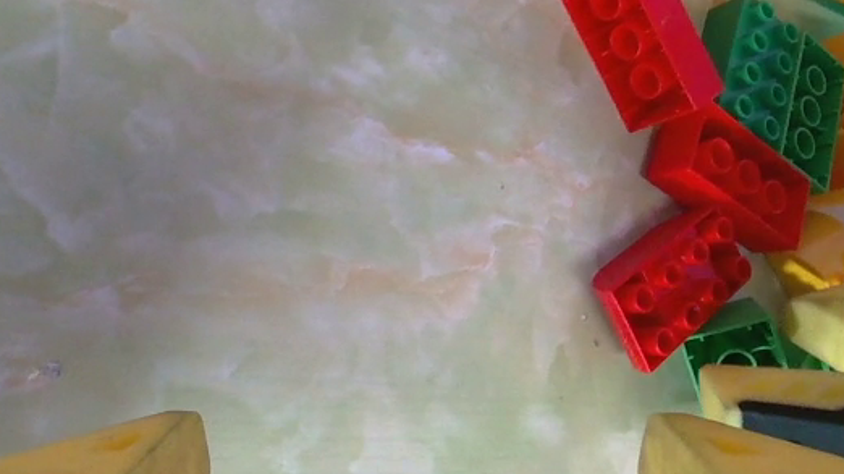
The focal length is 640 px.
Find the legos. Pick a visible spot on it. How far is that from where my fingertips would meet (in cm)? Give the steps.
Where the fingertips would meet: pixel (422, 405), depth ≈ 9.5 cm
Legos: pixel (715, 183), depth ≈ 23.5 cm
Ahead = object depth − fingertip depth = 23.5 − 9.5 = 14.0 cm
Right of the fingertips ≈ 11.0 cm
Down from the fingertips ≈ -3.8 cm
Distance = √(ahead² + right² + down²) = √(14.0² + 11.0² + (-3.8)²) = 18.2 cm
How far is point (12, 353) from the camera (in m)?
0.146
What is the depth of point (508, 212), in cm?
21.3
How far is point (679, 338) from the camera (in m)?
0.212
